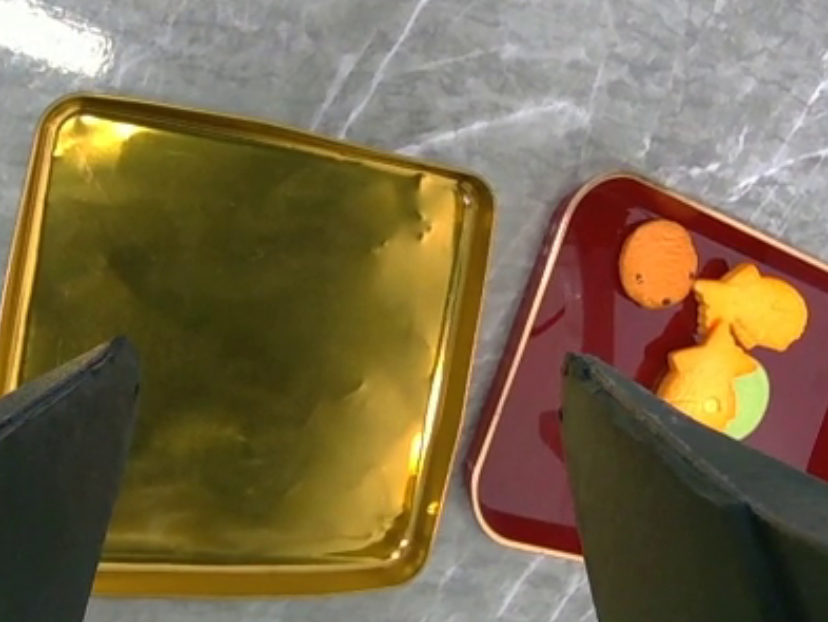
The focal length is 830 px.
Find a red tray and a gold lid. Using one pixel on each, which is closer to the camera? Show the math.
Red tray: at (548, 456), depth ≈ 37.2 cm
Gold lid: at (232, 329), depth ≈ 31.3 cm
Depths: 31.3 < 37.2
Closer: gold lid
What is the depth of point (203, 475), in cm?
31.6
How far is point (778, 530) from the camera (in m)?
0.071
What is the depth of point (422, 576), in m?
0.361
